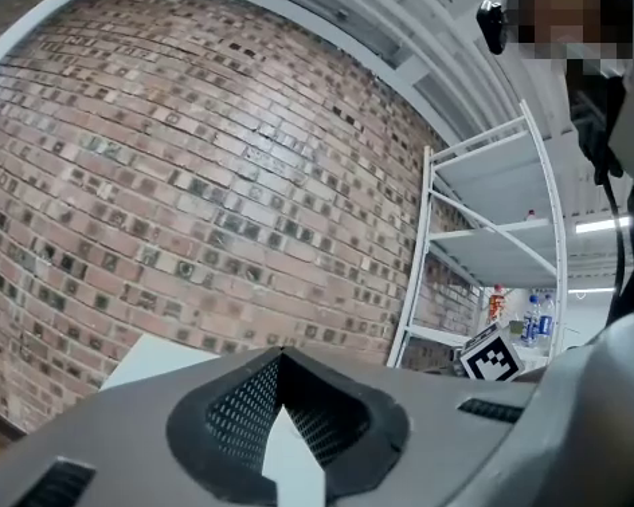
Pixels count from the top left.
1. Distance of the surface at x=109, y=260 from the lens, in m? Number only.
0.386
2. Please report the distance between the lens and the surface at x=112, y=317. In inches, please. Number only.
15.1
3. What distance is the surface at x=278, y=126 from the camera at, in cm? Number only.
66.0
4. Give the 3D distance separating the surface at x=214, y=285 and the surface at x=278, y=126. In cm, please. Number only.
60.4
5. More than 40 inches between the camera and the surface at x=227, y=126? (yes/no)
no
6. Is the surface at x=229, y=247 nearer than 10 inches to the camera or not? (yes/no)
no
